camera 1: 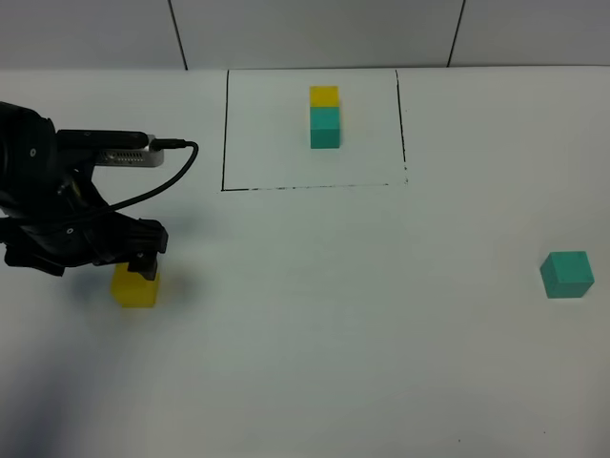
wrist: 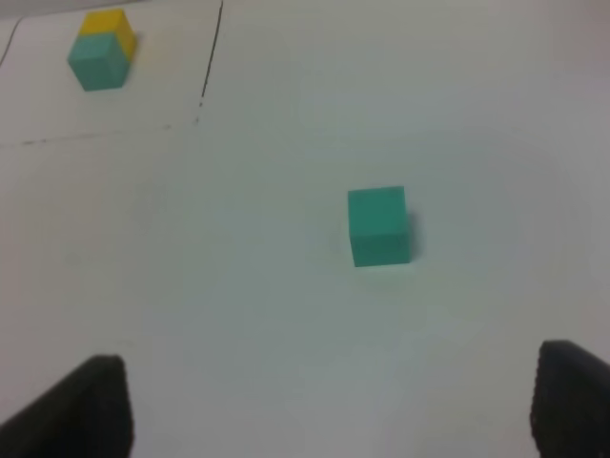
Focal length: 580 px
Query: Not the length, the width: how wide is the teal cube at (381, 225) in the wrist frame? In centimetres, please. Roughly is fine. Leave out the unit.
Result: 4
